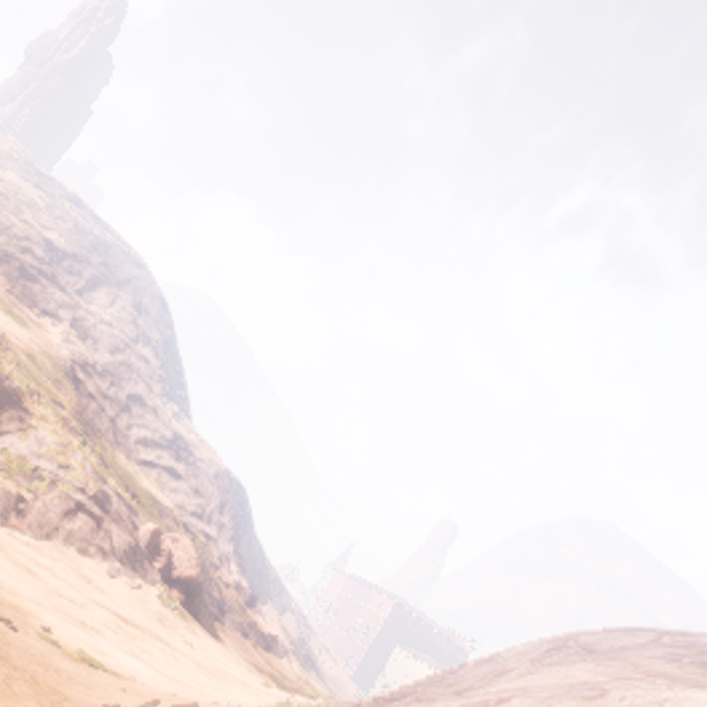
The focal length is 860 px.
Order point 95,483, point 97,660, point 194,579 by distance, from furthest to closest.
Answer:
point 194,579 > point 95,483 > point 97,660

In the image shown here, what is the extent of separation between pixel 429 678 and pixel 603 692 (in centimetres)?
1808

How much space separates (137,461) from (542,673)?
119ft

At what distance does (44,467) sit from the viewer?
36418 mm

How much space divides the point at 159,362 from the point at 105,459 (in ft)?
96.0

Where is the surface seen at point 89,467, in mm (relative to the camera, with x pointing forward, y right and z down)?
(40774, -12992, 5522)

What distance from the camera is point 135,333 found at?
240ft

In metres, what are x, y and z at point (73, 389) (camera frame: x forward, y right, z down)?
(53.99, -18.32, 2.34)

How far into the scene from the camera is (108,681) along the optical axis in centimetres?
1875

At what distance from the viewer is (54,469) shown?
37077 mm

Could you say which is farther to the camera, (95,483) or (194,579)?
(194,579)

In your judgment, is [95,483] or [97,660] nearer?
[97,660]

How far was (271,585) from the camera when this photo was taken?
7846 centimetres

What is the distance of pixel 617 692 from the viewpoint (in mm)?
22657

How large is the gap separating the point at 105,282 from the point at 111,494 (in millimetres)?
36576

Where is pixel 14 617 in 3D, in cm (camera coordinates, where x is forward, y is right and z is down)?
(1939, -792, 610)

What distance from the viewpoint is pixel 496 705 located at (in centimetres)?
2165

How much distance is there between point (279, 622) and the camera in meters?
71.1

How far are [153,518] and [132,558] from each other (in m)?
9.19

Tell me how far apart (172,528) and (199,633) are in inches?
395

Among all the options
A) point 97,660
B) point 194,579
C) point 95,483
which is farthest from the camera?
point 194,579

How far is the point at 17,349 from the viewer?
145ft
